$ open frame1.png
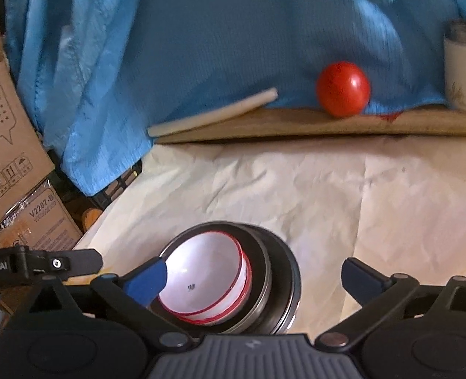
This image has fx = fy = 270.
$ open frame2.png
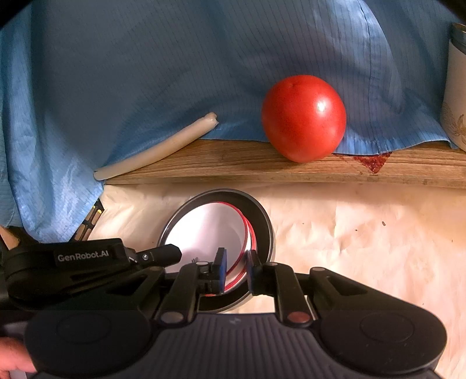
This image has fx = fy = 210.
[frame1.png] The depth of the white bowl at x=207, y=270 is 9.1 inches.
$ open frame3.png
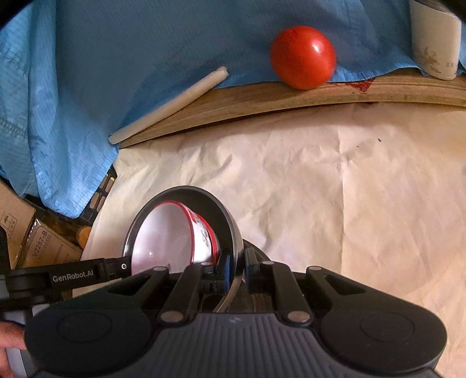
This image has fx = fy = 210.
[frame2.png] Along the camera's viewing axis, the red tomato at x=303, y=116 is 5.3 inches out.
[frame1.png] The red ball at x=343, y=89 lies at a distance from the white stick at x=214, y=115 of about 8.2 inches.
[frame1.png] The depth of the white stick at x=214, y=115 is 16.5 inches.
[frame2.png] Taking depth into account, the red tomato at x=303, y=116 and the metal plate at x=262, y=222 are 3.5 inches apart.
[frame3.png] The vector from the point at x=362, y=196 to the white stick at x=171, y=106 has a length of 10.7 inches.
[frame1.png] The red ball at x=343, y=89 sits 11.2 inches from the camera.
